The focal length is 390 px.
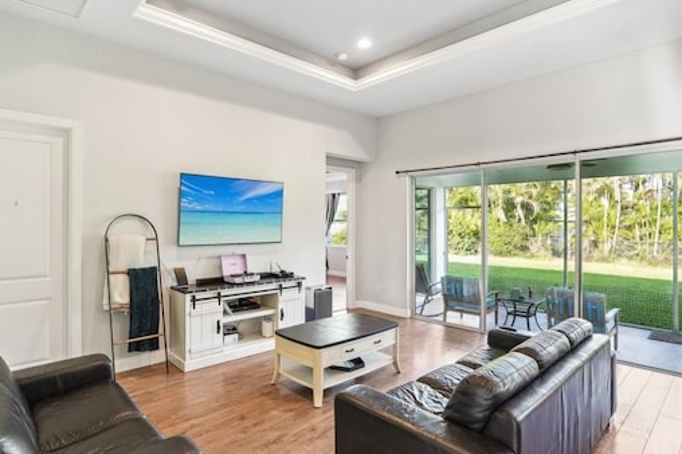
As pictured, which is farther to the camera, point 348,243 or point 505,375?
point 348,243

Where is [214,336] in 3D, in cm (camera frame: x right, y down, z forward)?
(-130, 112, 391)

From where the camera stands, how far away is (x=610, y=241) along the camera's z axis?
14.5ft

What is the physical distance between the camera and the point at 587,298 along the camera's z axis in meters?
4.51

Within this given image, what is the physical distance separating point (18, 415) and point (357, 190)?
221 inches

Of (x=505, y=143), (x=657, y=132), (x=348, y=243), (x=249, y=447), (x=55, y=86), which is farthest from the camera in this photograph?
(x=348, y=243)

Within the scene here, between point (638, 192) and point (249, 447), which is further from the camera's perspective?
point (638, 192)

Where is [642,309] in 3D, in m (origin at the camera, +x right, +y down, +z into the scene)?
(3.17, 0.87, 4.31)

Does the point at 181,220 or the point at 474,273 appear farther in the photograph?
the point at 474,273

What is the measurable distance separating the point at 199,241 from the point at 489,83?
3978 mm

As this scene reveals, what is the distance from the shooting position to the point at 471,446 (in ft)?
5.27

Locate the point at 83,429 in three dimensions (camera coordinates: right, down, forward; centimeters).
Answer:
(-129, 101, 189)

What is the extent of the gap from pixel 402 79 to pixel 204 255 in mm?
3119

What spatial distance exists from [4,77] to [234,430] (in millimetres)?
3345

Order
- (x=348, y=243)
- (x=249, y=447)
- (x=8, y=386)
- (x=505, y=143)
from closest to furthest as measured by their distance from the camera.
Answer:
(x=8, y=386)
(x=249, y=447)
(x=505, y=143)
(x=348, y=243)

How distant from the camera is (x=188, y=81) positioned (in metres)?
4.14

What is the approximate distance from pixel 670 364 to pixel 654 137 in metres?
2.24

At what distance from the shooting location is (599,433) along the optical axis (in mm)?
2638

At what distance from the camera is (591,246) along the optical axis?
4.52 meters

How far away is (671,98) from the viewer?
393 centimetres

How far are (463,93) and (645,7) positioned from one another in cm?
220

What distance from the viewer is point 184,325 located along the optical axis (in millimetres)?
3729

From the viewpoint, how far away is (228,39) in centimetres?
376
